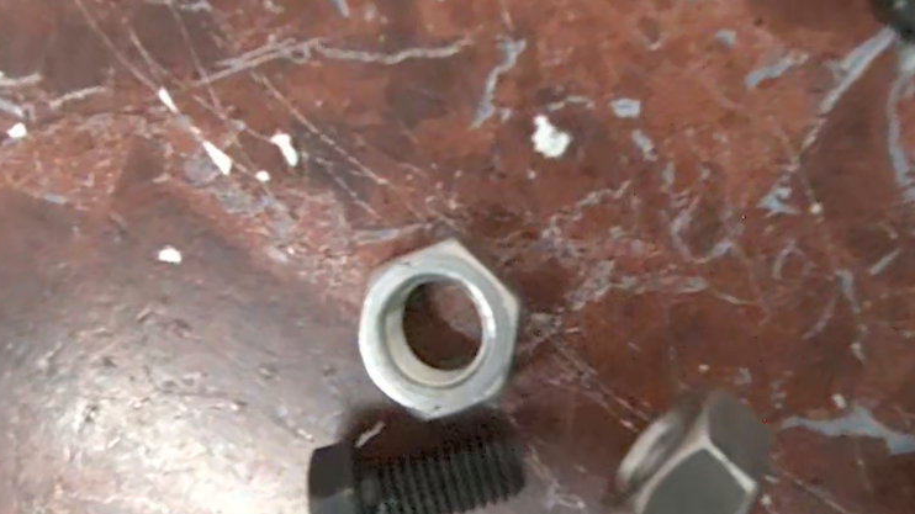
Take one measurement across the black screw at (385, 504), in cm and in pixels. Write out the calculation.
Physical size ≈ 3.1 cm
Opposite edges: (310, 511), (518, 492)
Size in the image = sqrt((518 - 310)^2 + (511 - 492)^2) = 209 px
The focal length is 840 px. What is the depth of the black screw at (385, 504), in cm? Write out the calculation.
Depth = focal length * physical size / size in the image = 840 * 3.1 / 209 = 12.5 cm
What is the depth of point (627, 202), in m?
0.133
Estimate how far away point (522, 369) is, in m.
0.137
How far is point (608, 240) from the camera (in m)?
0.134
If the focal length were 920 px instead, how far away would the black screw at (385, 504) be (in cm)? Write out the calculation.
Depth = focal length * physical size / size in the image = 920 * 3.1 / 209 = 13.6 cm
